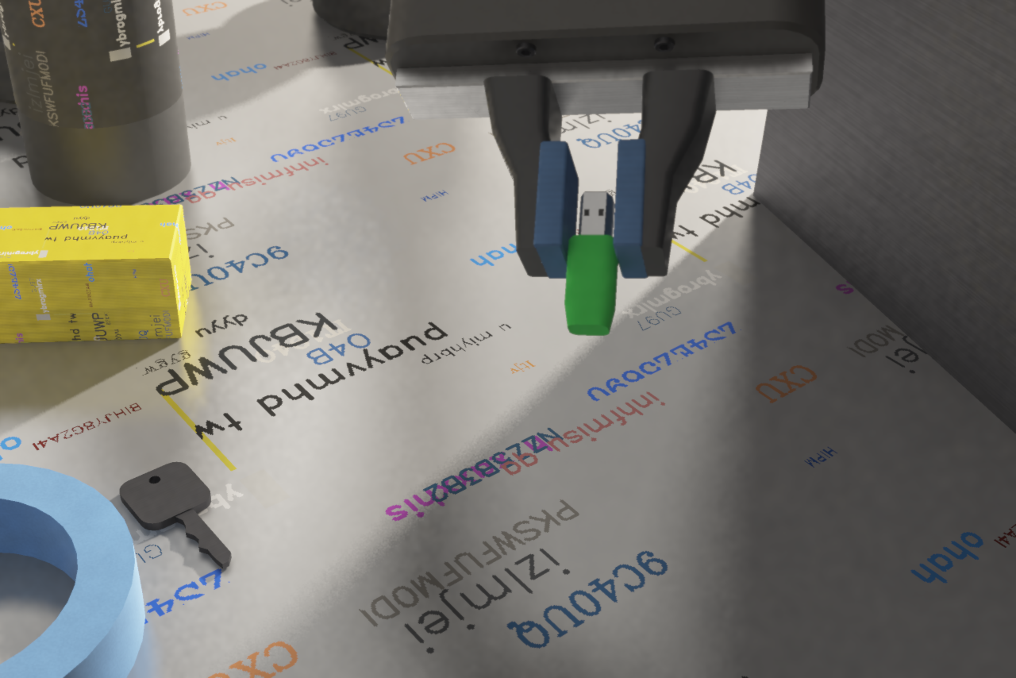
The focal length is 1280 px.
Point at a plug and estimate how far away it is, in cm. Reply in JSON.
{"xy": [592, 268], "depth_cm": 30.5}
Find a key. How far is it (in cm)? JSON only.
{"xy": [174, 504], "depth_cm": 43.1}
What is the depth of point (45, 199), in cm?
60.1
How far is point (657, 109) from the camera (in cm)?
30.8
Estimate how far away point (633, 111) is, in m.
0.33
